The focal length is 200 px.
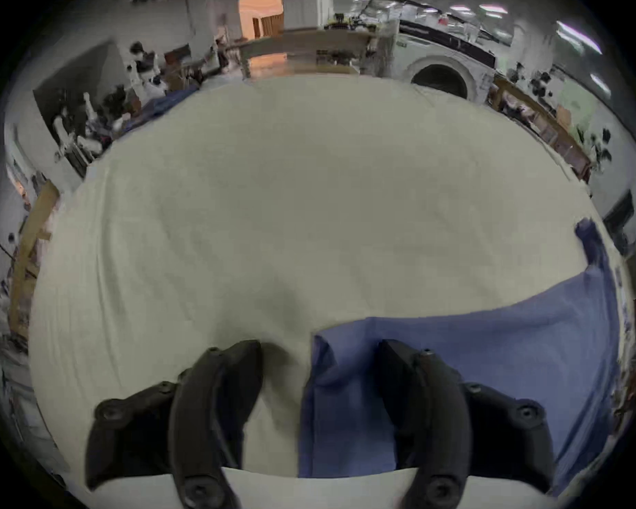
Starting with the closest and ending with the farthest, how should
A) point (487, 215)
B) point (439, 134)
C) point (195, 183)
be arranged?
point (487, 215)
point (195, 183)
point (439, 134)

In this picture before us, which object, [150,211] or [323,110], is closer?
[150,211]

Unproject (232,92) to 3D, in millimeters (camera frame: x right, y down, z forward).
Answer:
(-216, -414, 355)

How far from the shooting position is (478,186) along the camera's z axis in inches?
6.42

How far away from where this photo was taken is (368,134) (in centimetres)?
20.3

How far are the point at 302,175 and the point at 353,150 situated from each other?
66 millimetres

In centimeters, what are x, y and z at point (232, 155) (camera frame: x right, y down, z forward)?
(-9.6, -11.3, 19.0)

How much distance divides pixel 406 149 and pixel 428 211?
0.093m

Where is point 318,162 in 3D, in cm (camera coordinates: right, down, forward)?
(0.1, -8.9, 17.5)

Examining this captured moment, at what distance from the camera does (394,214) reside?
0.494 ft

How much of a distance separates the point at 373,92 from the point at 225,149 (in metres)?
0.330

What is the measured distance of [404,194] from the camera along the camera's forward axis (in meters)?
0.155

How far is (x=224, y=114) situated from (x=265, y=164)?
22.1 centimetres

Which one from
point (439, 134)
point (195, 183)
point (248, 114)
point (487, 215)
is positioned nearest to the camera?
point (487, 215)

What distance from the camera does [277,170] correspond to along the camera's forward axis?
0.172m

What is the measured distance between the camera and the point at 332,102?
0.262 metres

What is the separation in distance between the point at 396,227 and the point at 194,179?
8.19 inches

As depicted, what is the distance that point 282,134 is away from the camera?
0.207 m

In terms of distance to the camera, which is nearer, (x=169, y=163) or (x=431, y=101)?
(x=169, y=163)

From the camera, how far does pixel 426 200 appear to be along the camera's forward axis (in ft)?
0.499

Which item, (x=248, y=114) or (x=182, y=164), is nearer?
(x=182, y=164)

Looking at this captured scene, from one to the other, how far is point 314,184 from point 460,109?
0.481 m

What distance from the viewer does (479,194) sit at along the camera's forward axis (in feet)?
0.515
